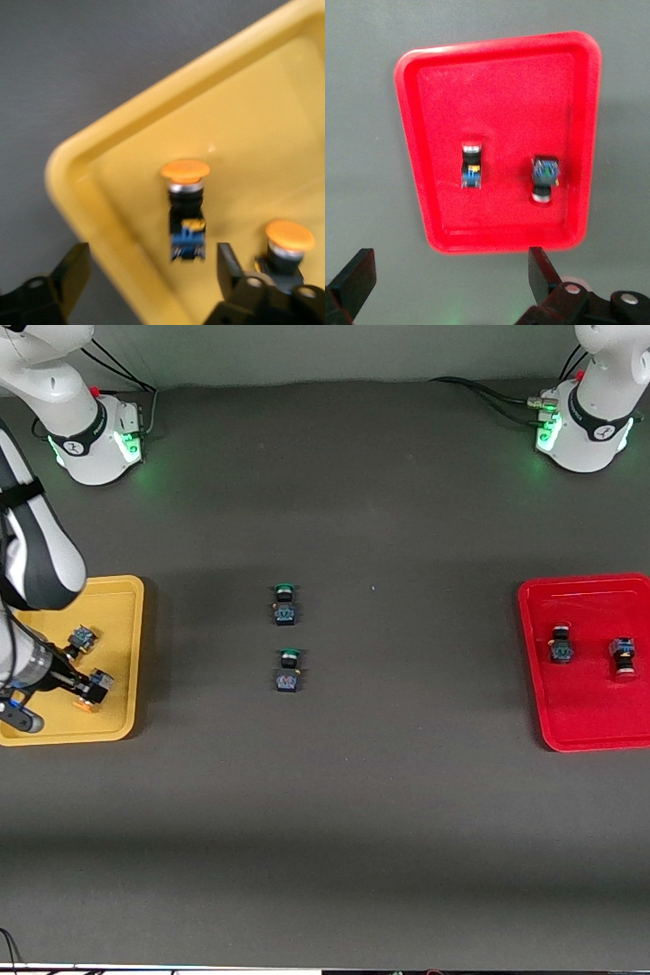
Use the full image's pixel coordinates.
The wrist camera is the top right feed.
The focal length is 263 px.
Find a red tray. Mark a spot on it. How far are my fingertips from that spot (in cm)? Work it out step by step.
Where the fingertips would meet: pixel (452, 264), depth ~ 16.4 cm
Red tray: pixel (409, 135), depth ~ 38.6 cm
Ahead = object depth - fingertip depth = 38.6 - 16.4 = 22.2 cm
Right of the fingertips ~ -7.7 cm
Down from the fingertips ~ -10.6 cm
Distance = sqrt(ahead**2 + right**2 + down**2) = sqrt(22.2**2 + (-7.7)**2 + (-10.6)**2) = 25.8 cm
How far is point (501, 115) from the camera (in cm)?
38.9
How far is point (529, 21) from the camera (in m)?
0.338
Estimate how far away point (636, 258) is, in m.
0.483
